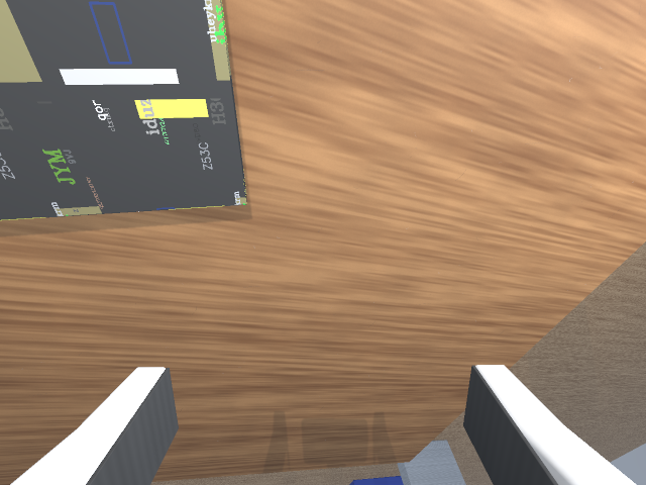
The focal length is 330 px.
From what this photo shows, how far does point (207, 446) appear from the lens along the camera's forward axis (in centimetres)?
43.2

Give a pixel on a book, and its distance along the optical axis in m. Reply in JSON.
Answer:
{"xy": [116, 108], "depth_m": 0.166}

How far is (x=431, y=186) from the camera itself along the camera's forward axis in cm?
24.2

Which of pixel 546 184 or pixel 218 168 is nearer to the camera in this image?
pixel 218 168

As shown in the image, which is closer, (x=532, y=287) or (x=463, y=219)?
(x=463, y=219)

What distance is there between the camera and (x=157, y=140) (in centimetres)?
17.9

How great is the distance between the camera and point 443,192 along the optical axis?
247mm

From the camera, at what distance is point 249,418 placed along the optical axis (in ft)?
1.336

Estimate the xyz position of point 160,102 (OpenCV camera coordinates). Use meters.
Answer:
(-0.082, -0.070, 0.168)

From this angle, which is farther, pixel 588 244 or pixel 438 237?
pixel 588 244

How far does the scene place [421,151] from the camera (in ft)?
0.731

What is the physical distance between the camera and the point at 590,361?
6.337 ft

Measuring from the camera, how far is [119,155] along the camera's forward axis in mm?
180

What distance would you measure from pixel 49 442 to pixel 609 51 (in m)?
0.601

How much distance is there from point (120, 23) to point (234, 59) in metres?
0.050

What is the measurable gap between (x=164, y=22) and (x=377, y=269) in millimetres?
217

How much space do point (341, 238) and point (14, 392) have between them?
12.99 inches

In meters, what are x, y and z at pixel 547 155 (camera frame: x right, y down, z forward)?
(0.164, -0.064, 0.242)
